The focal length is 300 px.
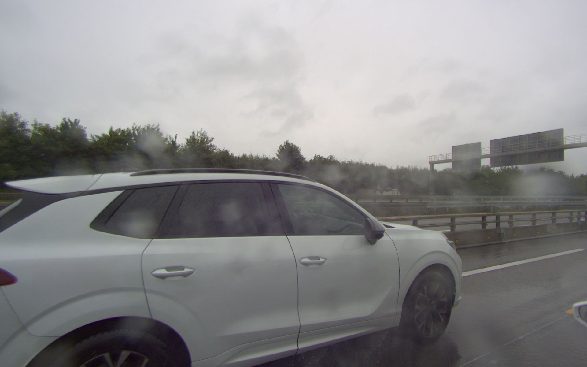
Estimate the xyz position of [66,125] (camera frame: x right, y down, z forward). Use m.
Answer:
(-23.76, -5.97, 31.24)

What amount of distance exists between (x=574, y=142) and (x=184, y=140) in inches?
1956

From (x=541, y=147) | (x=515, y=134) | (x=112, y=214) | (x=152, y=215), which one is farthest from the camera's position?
(x=515, y=134)

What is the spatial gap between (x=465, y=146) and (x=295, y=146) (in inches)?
1184

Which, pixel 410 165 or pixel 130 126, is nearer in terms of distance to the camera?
pixel 130 126

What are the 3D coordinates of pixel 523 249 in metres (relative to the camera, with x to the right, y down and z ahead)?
(7.77, 2.08, 10.25)

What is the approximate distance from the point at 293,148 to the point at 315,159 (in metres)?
3.80

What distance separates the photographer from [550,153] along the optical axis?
136 ft

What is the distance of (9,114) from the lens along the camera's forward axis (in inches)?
1142

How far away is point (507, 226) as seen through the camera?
9.26m

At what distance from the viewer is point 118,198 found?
1821 millimetres

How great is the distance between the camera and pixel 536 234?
10.1 m

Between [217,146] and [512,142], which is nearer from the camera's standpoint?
[217,146]

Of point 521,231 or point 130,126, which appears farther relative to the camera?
point 130,126

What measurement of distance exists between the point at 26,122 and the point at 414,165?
5785 cm

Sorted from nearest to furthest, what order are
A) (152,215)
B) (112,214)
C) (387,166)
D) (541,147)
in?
1. (112,214)
2. (152,215)
3. (541,147)
4. (387,166)

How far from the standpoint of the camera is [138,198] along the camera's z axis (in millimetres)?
1899

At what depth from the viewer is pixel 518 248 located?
896cm

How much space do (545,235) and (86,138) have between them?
39532 millimetres

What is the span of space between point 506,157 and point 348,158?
24072 mm

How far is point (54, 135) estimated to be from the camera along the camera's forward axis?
29.4m

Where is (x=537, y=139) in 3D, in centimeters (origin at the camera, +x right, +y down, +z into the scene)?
(3434, -637, 4270)

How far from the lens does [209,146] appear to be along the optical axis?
3900 cm
